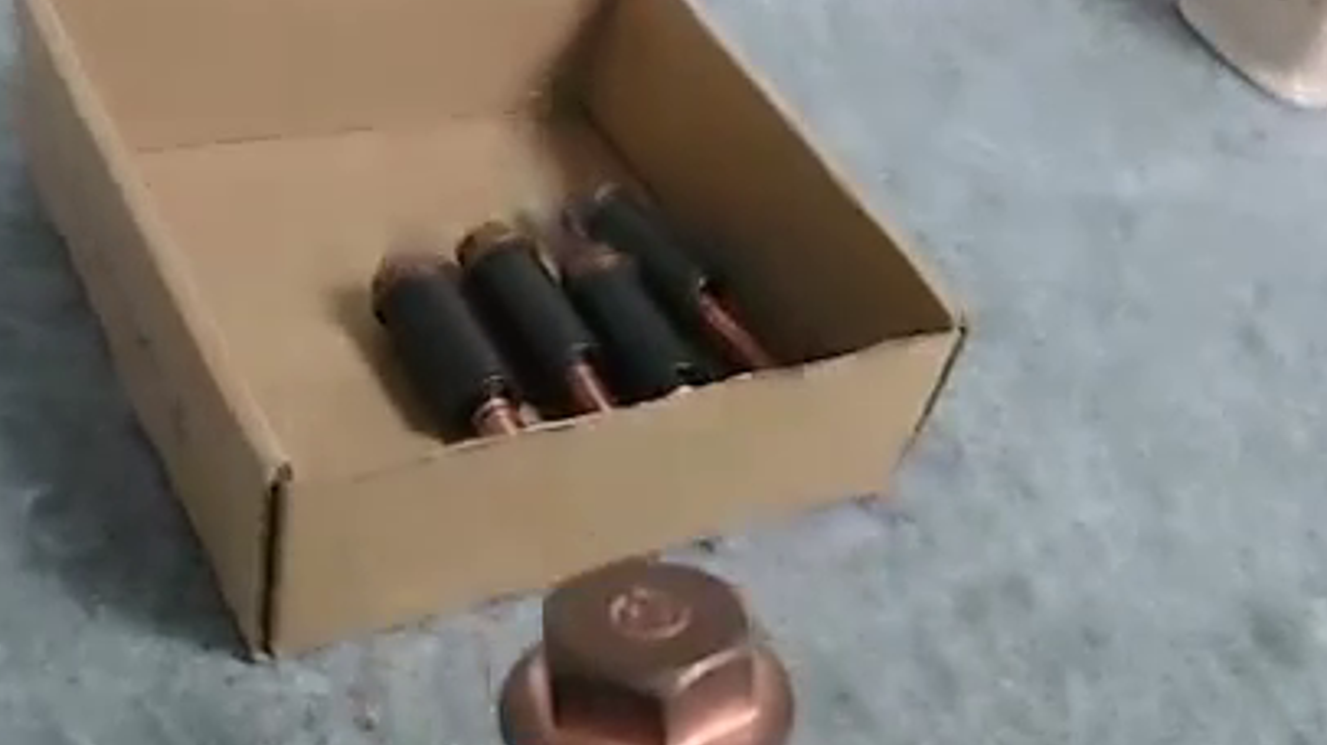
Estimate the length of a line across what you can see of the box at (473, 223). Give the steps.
Real size ≈ 15.6 cm
Endpoints: (106, 331), (802, 127)
Apparent size = √((802 - 106)² + (331 - 127)²) = 725 px
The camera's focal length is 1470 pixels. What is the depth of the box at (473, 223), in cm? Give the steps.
Depth = focal length × real size / apparent size = 1470 × 15.6 / 725 = 31.6 cm
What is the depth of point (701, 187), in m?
0.365
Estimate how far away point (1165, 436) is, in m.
0.384
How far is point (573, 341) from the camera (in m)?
0.324
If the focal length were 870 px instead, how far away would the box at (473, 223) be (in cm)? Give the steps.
Depth = focal length × real size / apparent size = 870 × 15.6 / 725 = 18.7 cm
